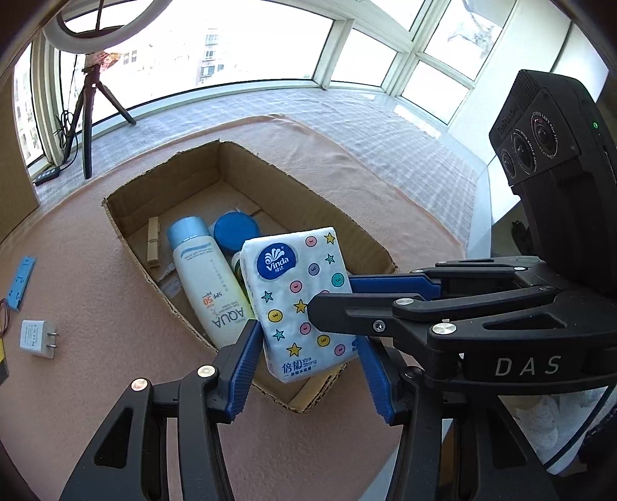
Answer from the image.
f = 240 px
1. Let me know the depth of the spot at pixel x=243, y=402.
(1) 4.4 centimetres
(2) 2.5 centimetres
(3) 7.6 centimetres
3
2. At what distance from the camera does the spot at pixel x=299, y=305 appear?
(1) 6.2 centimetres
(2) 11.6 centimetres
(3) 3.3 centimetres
2
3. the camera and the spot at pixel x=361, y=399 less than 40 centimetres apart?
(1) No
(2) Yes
2
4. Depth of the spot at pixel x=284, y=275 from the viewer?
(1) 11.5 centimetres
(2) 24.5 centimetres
1
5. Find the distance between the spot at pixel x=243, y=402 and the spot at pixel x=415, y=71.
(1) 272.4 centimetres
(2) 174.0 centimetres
2
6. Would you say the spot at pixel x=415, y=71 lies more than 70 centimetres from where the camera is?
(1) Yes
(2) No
1
